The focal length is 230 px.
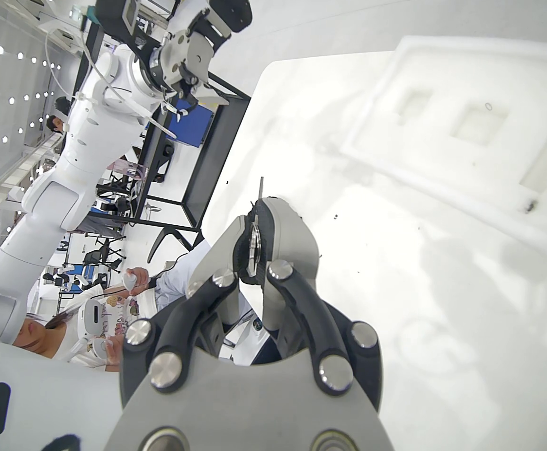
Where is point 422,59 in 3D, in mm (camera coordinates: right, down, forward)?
(221, -244, 314)

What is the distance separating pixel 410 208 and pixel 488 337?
0.183 meters

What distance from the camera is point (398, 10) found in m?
0.989

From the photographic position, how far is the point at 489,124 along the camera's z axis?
259 mm

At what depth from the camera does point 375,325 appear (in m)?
0.353

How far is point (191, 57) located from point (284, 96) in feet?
1.203

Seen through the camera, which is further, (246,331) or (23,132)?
(23,132)

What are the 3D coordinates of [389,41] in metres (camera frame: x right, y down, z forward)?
(0.553, -0.874, 1.008)

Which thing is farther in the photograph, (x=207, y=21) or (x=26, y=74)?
(x=26, y=74)

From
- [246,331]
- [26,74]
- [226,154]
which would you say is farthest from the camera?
[26,74]

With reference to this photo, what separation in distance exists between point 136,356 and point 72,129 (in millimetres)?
461

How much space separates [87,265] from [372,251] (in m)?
5.215

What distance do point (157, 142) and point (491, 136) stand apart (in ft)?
3.566

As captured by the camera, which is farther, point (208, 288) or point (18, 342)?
point (18, 342)

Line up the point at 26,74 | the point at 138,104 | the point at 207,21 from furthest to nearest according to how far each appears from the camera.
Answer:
the point at 26,74
the point at 138,104
the point at 207,21

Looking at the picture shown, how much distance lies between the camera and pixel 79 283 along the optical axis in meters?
4.089

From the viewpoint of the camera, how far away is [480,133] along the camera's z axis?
264mm

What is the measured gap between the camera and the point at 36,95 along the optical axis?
12.521ft

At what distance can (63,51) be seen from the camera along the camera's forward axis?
3.816 metres

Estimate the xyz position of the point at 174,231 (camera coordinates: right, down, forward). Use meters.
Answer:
(-0.484, 0.029, 1.065)

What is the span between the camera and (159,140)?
0.952 m

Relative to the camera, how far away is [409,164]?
316mm

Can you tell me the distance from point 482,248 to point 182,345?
354mm
